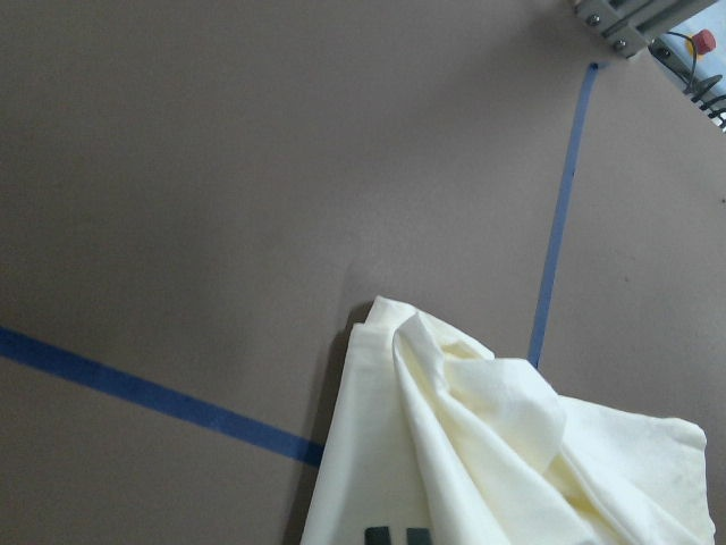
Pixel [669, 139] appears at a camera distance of 0.449 m.
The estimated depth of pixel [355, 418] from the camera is 0.248 m.
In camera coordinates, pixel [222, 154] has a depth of 0.249 m.
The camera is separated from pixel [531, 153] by 0.356 m.
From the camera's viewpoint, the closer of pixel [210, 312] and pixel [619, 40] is pixel [210, 312].
